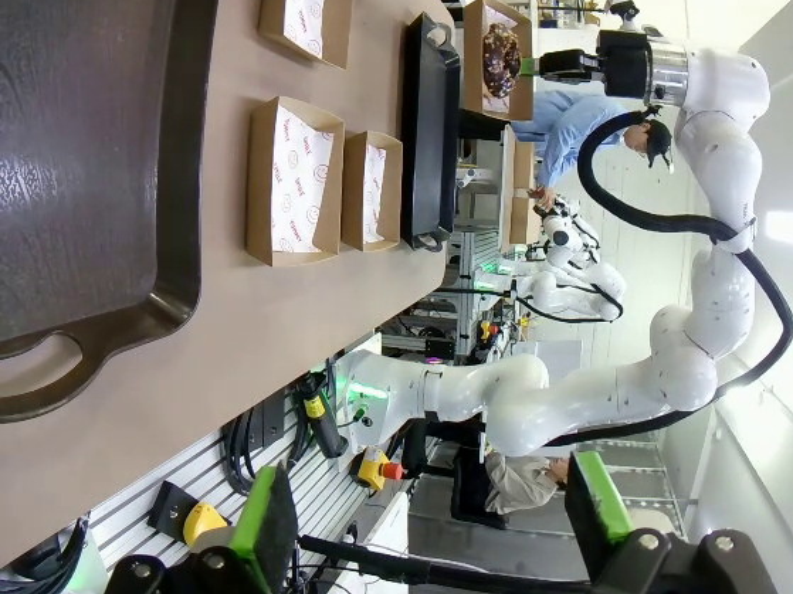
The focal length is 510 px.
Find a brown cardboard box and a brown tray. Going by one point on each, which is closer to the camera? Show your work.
Brown cardboard box: pixel (389, 211), depth ≈ 73.1 cm
Brown tray: pixel (108, 27), depth ≈ 22.9 cm
Comparison: 22.9 < 73.1
Closer: brown tray
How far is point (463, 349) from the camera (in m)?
2.601
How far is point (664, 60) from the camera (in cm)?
55.9
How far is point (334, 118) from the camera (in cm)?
49.8
